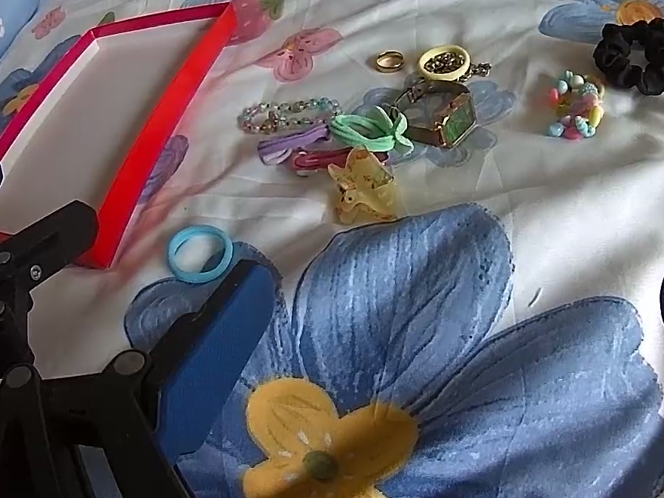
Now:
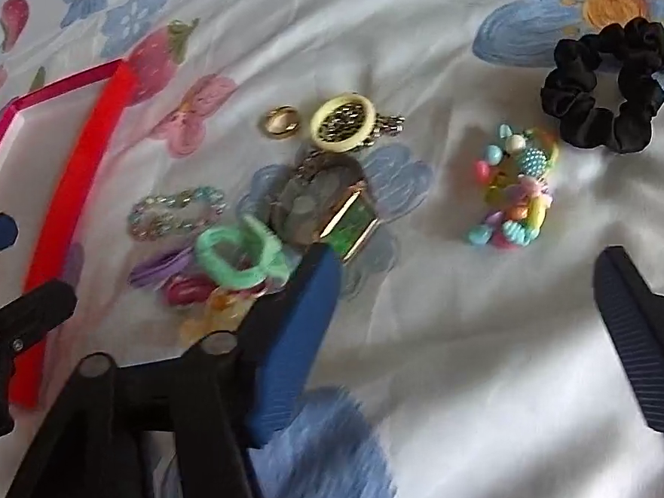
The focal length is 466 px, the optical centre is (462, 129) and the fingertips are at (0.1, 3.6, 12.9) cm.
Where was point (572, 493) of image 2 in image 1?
[636, 274]
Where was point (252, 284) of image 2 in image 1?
[384, 148]
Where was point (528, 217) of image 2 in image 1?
[589, 118]
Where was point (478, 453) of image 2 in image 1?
[569, 246]
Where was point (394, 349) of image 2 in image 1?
[500, 190]
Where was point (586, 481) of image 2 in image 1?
[645, 267]
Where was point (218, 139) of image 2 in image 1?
[326, 70]
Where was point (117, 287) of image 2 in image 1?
[229, 164]
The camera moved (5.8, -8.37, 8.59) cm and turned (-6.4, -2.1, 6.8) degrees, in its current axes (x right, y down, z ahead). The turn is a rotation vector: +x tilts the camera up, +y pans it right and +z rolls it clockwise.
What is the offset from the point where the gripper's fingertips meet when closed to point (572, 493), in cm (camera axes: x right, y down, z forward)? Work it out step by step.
In image 1: (636, 274)
Lens distortion: too large to triangulate
Depth by eye ~ 11.4 cm
Right of the camera ~ 3.6 cm
Down from the camera ~ 11.9 cm
From the fingertips = (right, down, depth) - fingertips = (3.6, 11.9, 11.4) - (0.1, 3.6, 12.9) = (3.5, 8.3, -1.5) cm
If I closed now, would that point be between the fingertips? no
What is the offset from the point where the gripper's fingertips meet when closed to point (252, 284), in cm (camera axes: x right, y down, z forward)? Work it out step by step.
In image 1: (384, 148)
Lens distortion: too large to triangulate
Depth by eye ~ 18.5 cm
Right of the camera ~ -9.4 cm
Down from the camera ~ 6.9 cm
From the fingertips = (right, down, depth) - fingertips = (-9.4, 6.9, 18.5) - (0.1, 3.6, 12.9) = (-9.5, 3.3, 5.6) cm
If I closed now, would that point be between the fingertips? no
